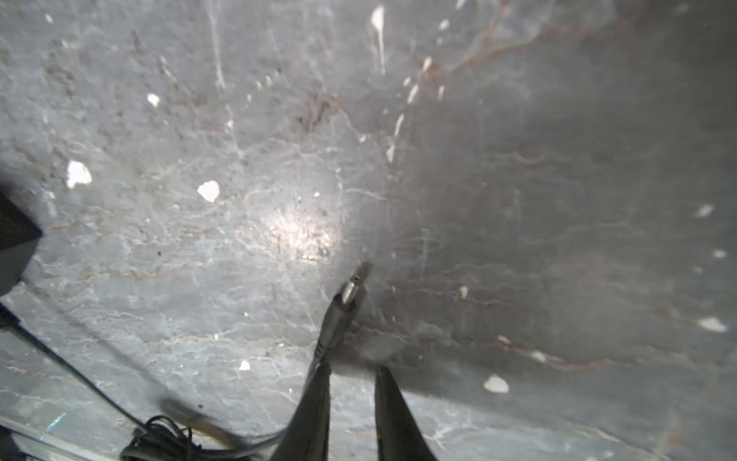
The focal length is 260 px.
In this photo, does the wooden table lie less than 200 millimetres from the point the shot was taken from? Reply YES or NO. The camera can't see the wooden table from here.
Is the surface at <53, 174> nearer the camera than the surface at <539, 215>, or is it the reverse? the surface at <539, 215>
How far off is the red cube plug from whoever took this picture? I can't spot any red cube plug.
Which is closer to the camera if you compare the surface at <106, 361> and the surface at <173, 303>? the surface at <173, 303>
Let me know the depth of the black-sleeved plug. approximately 87 millimetres
